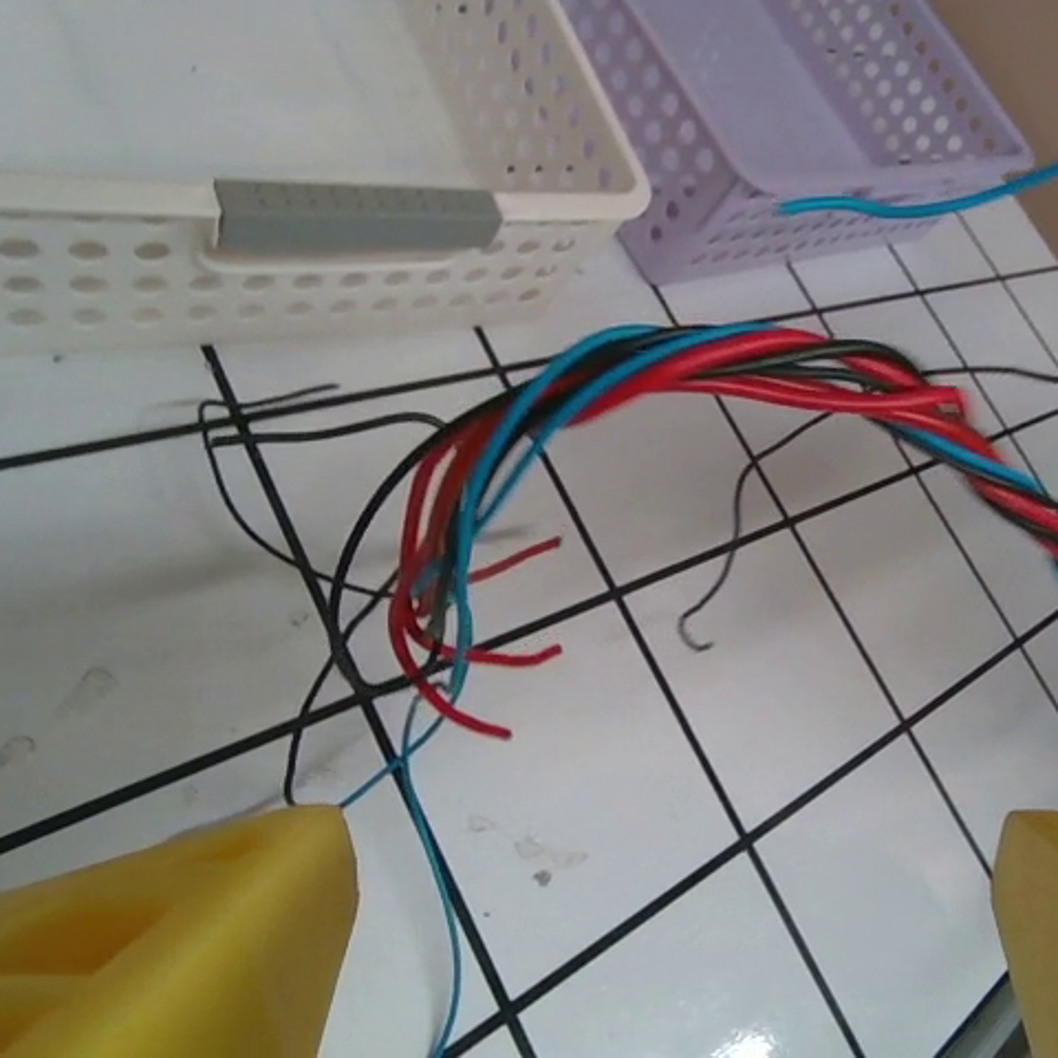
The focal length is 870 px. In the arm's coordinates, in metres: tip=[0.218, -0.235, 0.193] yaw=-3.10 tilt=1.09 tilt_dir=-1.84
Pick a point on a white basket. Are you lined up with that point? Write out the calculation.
White basket: pixel (369, 98)
Going straight down, the gripper lands at: (322, 971)
Gap right in the picture ≈ -0.048 m (measured in the arm's xy plane; from this camera angle, the point appears right of the landing spot)
Gap up in the picture ≈ 0.327 m
Picture right, in the arm's axes = (cos(yaw), sin(yaw)) = (cos(-3.10), sin(-3.10)) = (-0.999, -0.042)
Picture up, in the arm's axes = (-sin(yaw), cos(yaw)) = (0.042, -0.999)
Move = gap right × picture right + gap up × picture up = -0.048 × (-0.999, -0.042) + 0.327 × (0.042, -0.999) = (0.062, -0.325) m
Goal = tip + move = (0.218, -0.235) + (0.062, -0.325) = (0.280, -0.560) m
Distance to move = √(0.062² + (-0.325)²) = 0.331 m
Lined up (within 0.02 m)? 0.331 ≥ 0.02, so no
